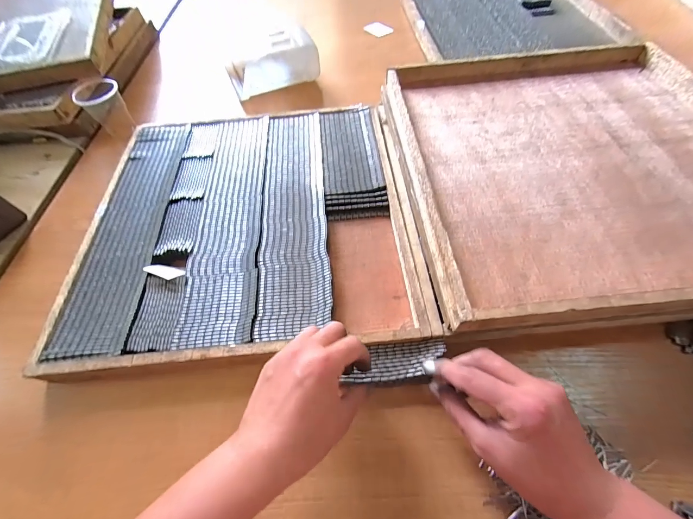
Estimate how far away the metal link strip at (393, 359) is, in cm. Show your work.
Edge pixels: (340, 382), (445, 343)
Actual span ≈ 10.8 cm
Span in the image = √((445 - 340)² + (382 - 343)²) = 112 px
Focal length ≈ 300 px
Distance = focal length × actual span / span in the image = 300 × 10.8 / 112 = 28.9 cm
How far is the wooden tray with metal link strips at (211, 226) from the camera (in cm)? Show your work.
Edge pixels: (36, 347), (445, 347)
Actual span ≈ 53.7 cm
Span in the image = 445 - 36 = 409 px
Distance = focal length × actual span / span in the image = 300 × 53.7 / 409 = 39.4 cm
